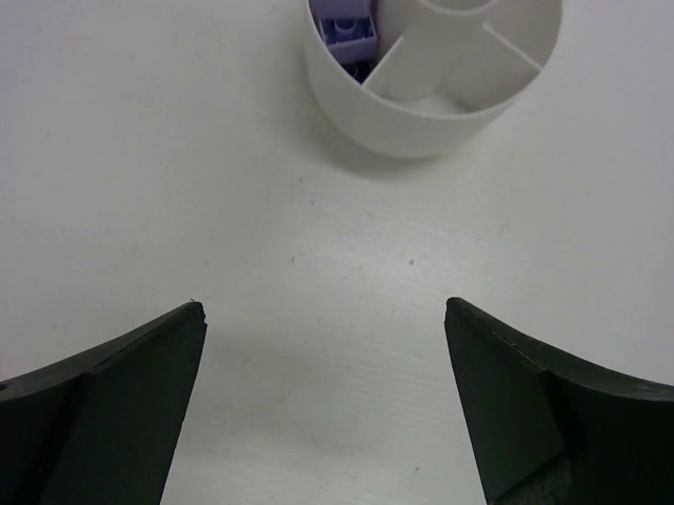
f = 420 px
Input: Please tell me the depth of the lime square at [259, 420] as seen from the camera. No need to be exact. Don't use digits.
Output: not in frame
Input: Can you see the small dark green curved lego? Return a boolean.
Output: false
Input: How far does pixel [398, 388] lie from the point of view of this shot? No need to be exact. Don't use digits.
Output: thirty centimetres
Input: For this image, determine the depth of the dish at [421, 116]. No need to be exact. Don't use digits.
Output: twenty-two centimetres
